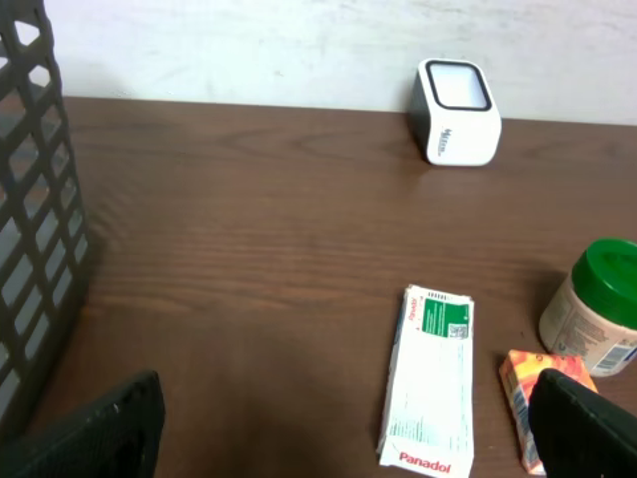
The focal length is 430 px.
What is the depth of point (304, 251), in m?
0.388
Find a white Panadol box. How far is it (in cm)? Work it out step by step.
Position in the image: (427, 422)
Opposite edges: (389, 376), (469, 387)
Span in pixels = √((469 - 389)² + (387 - 376)²) = 81 px
True span ≈ 5.2 cm
Depth = focal length · true span / span in pixels = 430 · 5.2 / 81 = 27.6 cm
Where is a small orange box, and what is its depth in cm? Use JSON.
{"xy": [524, 364], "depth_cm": 28.7}
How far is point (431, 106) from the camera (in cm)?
49.7
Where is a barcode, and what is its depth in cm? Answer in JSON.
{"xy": [613, 359], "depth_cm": 29.6}
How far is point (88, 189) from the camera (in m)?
0.420
